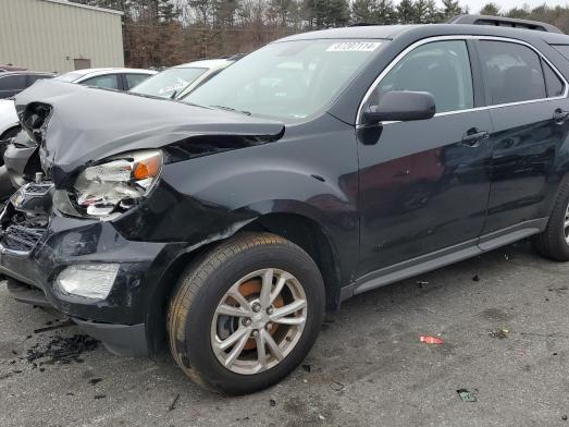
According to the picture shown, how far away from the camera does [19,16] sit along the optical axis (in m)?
26.3

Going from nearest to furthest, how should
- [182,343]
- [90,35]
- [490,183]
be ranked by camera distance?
[182,343], [490,183], [90,35]

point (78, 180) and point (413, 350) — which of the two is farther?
point (413, 350)

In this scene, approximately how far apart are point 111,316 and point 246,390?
746 mm

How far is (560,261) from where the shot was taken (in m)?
4.56

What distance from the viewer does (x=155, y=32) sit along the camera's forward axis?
130 ft

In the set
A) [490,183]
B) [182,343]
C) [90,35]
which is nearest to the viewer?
[182,343]

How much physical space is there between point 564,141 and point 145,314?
132 inches

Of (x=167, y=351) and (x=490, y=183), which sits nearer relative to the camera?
(x=167, y=351)

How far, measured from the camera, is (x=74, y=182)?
2452mm

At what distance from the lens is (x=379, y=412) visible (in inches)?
99.1

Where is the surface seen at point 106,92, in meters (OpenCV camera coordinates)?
(-1.04, -0.70, 3.23)

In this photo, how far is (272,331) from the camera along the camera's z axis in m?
2.75

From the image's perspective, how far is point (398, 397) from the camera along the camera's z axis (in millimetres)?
2640

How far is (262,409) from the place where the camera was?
2.56m

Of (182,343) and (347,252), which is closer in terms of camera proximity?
(182,343)

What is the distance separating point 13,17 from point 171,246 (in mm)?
28211

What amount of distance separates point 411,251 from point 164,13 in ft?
164

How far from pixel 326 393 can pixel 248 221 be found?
0.95 m

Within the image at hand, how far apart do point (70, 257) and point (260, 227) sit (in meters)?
0.90

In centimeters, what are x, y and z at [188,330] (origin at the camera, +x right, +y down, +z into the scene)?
(-42, 51, 239)

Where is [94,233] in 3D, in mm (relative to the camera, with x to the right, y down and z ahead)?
(-802, 86, 2327)

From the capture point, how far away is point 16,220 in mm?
3015
